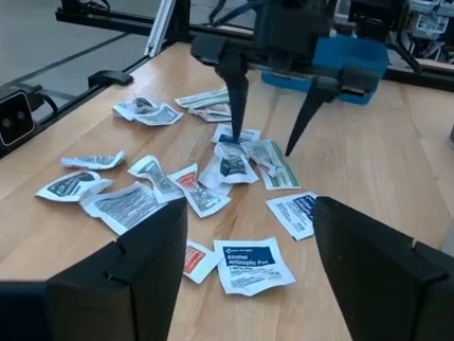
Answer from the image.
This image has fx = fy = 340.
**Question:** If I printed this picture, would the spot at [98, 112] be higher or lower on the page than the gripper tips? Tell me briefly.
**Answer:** In the picture, the spot at [98, 112] appears higher than the gripper tips.

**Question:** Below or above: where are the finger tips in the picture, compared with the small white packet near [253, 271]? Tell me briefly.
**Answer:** In the picture, the finger tips are above the small white packet near [253, 271].

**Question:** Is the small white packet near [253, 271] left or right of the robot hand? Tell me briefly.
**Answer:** For the small white packet near [253, 271], it's right.

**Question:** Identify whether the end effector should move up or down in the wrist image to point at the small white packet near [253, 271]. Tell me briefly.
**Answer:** Head down to aim at the small white packet near [253, 271].

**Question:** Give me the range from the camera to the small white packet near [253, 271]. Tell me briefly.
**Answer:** I'd estimate 24.2 cm.

